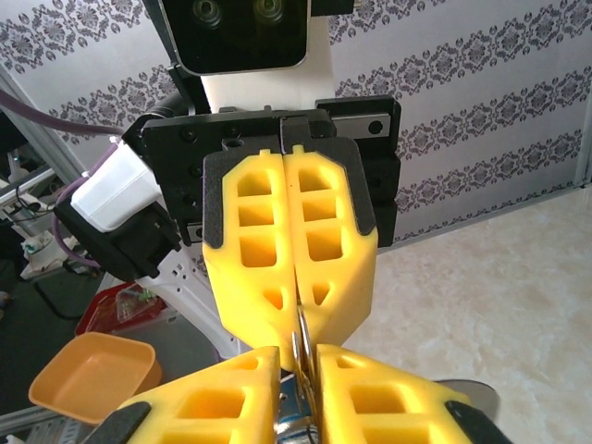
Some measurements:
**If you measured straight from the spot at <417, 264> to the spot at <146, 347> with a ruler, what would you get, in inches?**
A string stretched from the spot at <417, 264> to the spot at <146, 347> would measure 23.1 inches.

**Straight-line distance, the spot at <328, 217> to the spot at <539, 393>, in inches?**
The real-world distance between the spot at <328, 217> and the spot at <539, 393> is approximately 22.5 inches.

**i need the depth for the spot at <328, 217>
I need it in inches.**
From where the picture was taken, the spot at <328, 217> is about 4.6 inches away.

